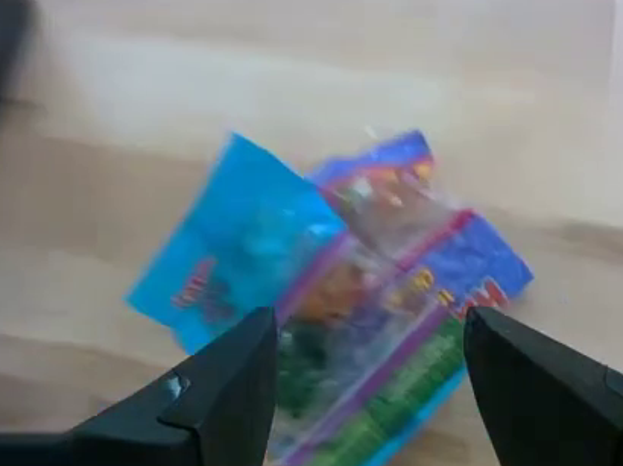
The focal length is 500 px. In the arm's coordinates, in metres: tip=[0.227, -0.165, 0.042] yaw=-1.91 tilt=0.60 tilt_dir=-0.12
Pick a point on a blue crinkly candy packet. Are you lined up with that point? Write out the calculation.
Blue crinkly candy packet: pixel (257, 228)
Spot straight below the gripper: (393, 341)
Error right in the picture ≈ -0.039 m
Error up in the picture ≈ 0.033 m
Picture right, in the arm's axes = (cos(yaw), sin(yaw)) = (cos(-1.91), sin(-1.91)) = (-0.333, -0.943)
Picture up, in the arm's axes = (-sin(yaw), cos(yaw)) = (0.943, -0.333)
Move = error right * picture right + error up * picture up = -0.039 * (-0.333, -0.943) + 0.033 * (0.943, -0.333) = (0.044, 0.026) m
Goal = tip + move = (0.227, -0.165) + (0.044, 0.026) = (0.271, -0.139) m
Length of the move = sqrt(0.044^2 + 0.026^2) = 0.051 m
Lined up (within 0.02 m)? 0.051 >= 0.02, so no
